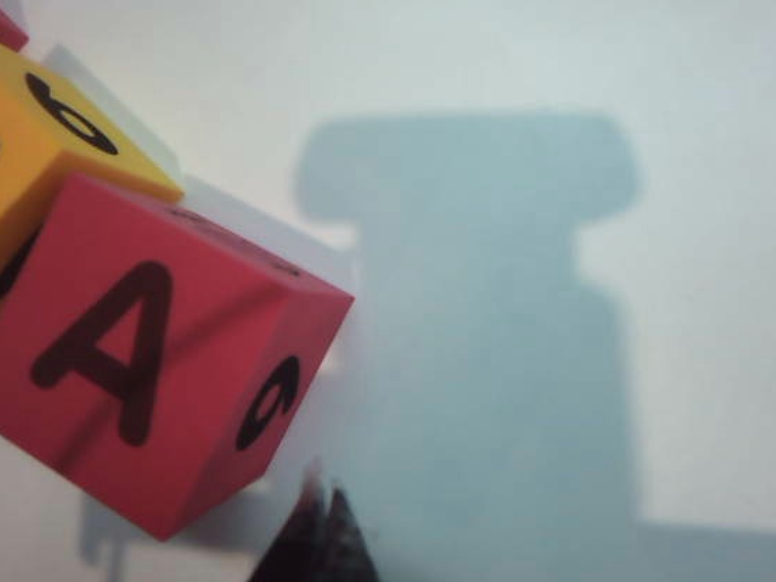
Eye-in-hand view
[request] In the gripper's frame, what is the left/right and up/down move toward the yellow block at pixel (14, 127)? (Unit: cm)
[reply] 6.5 cm left, then 3.7 cm up.
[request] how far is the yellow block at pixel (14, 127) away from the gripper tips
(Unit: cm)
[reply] 9.4 cm.
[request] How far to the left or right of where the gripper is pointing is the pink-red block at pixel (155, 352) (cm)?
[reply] 3.3 cm left.
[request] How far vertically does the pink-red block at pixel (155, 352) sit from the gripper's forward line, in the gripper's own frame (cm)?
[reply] 0.6 cm up.
